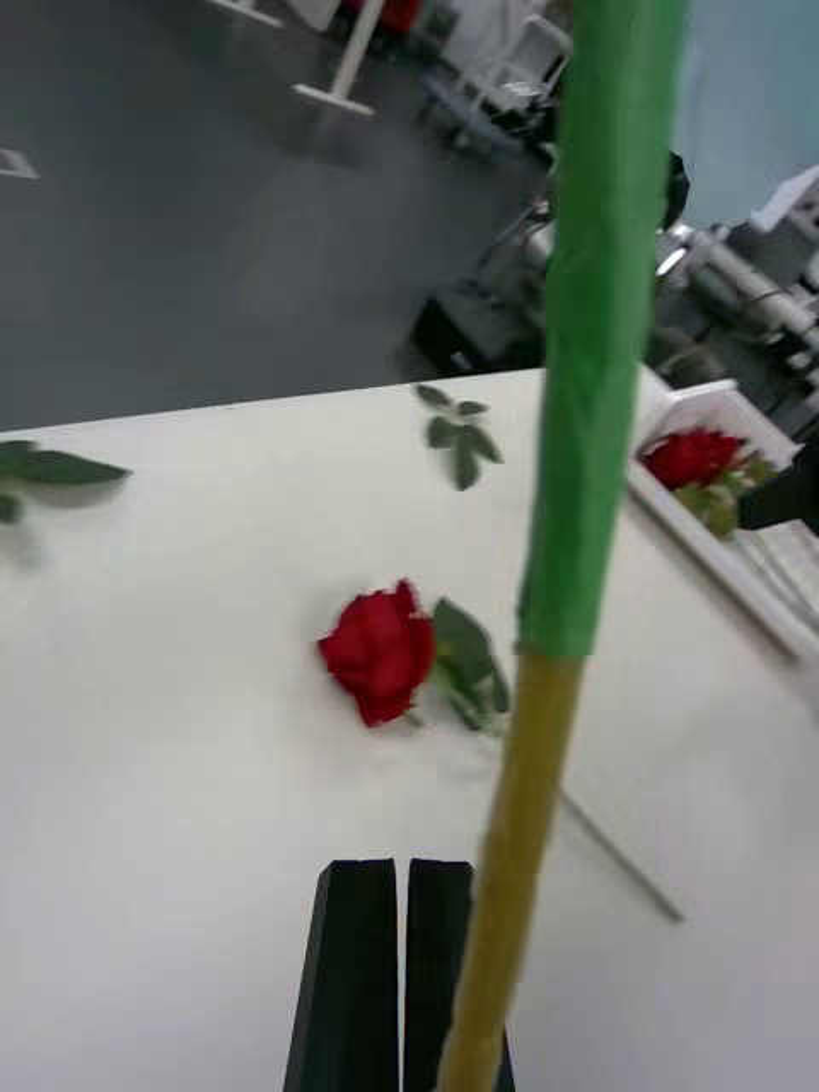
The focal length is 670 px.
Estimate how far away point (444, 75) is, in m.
5.461
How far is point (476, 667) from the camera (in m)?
0.476
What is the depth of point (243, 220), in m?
2.556
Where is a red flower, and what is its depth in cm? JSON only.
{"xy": [379, 650], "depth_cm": 40.9}
